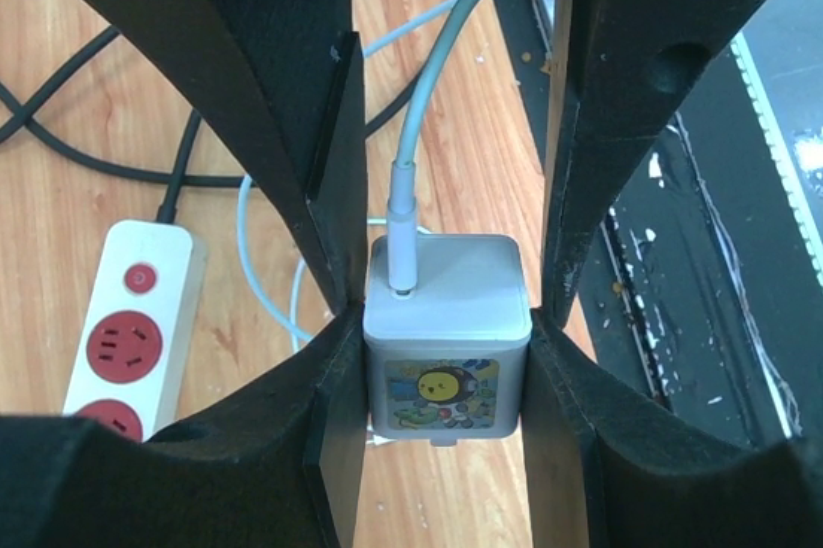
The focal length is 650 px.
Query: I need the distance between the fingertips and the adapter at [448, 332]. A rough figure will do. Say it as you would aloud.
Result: three centimetres
